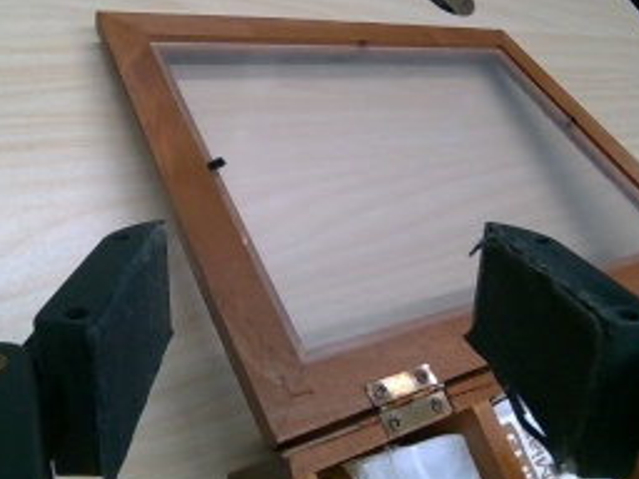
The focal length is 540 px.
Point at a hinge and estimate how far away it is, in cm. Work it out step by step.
Position in the image: (410, 397)
Opposite edges: (399, 374), (419, 425)
Size in the image = √((419 - 399)² + (425 - 374)²) = 55 px
Physical size ≈ 1.5 cm
Distance = focal length · physical size / size in the image = 540 · 1.5 / 55 = 14.7 cm
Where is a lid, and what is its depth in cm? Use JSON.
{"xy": [350, 138], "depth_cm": 27.3}
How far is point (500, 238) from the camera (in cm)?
9.7
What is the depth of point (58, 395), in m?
0.070
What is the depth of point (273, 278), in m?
0.216
